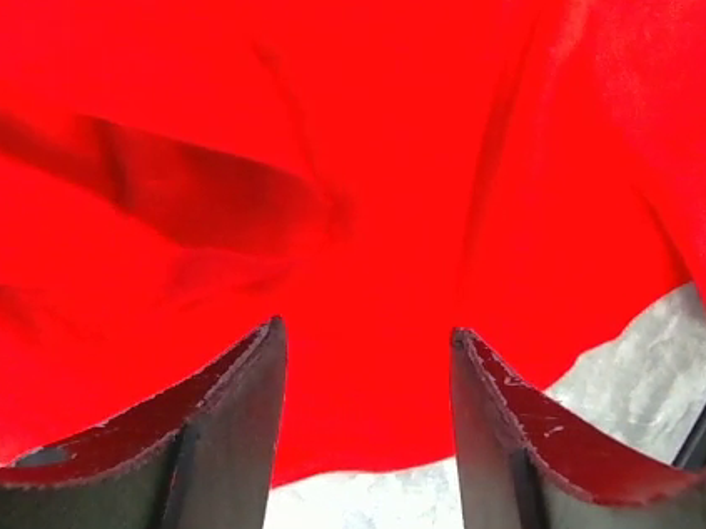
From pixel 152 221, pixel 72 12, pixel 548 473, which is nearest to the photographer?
pixel 548 473

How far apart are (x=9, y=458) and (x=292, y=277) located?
9.9 centimetres

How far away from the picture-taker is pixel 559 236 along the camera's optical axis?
0.214m

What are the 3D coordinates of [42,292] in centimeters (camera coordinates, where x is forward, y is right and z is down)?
(18.3, -8.4, 0.8)

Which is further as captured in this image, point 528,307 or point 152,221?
point 528,307

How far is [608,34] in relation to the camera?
7.73 inches

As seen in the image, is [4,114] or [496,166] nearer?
[4,114]

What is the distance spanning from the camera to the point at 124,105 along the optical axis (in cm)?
17.3

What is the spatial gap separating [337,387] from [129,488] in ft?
0.485

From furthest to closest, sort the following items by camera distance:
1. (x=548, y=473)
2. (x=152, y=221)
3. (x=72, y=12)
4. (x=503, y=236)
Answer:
(x=503, y=236) → (x=152, y=221) → (x=72, y=12) → (x=548, y=473)

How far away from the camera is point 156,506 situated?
0.073 meters

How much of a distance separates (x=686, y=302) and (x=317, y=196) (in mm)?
146

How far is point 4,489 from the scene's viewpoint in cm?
4.6

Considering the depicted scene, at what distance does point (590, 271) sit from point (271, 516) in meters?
0.139

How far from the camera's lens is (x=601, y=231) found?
0.710 ft

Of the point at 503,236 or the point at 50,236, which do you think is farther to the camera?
the point at 503,236

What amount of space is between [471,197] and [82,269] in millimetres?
115

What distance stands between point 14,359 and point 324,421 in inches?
3.66

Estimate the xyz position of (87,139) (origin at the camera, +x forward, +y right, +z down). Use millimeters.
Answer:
(177, -70, -33)

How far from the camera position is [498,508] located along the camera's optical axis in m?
0.084

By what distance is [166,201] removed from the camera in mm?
184

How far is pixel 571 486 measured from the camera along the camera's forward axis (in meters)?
0.061

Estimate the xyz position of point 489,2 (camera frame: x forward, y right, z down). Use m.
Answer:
(0.184, 0.039, -0.075)
